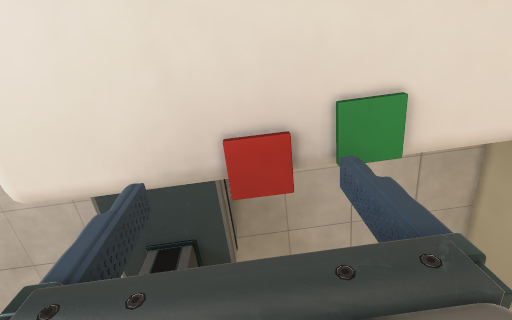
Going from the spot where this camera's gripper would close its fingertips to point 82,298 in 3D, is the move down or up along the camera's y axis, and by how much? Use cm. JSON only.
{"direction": "down", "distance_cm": 2.0}

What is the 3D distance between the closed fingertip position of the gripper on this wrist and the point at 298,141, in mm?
51

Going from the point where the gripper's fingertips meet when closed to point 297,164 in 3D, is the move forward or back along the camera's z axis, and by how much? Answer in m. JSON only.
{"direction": "forward", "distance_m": 0.035}

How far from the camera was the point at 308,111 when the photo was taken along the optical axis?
18.1cm

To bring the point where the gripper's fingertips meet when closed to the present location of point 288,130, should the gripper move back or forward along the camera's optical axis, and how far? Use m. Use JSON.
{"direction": "forward", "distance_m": 0.022}

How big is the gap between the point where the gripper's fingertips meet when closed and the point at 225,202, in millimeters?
826

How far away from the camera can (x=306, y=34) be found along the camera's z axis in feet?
0.534

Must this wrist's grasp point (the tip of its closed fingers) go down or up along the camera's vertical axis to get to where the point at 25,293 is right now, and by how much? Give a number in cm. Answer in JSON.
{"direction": "down", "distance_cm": 2.6}

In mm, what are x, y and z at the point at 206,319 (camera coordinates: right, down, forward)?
(-11, 34, 60)

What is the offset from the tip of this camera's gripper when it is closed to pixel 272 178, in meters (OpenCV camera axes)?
(0.018, -0.002, 0.028)

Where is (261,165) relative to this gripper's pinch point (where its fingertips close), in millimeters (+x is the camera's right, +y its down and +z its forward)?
(10, -11, 24)

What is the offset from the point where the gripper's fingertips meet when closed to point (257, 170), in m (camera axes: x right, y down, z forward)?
(0.008, -0.007, 0.025)

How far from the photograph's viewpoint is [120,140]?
18.1 centimetres

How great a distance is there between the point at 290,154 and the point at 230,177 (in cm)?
4.3

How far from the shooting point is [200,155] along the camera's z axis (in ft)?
0.617

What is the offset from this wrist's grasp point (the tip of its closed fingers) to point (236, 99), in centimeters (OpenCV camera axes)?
(-0.5, -5.2, 1.2)

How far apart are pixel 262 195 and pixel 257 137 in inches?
1.67

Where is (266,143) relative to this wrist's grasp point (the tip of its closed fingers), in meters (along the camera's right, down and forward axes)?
(0.013, -0.025, 0.018)

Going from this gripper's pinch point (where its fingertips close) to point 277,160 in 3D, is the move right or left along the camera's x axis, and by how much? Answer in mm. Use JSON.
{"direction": "right", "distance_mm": 21}

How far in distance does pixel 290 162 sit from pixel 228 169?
4.1 centimetres
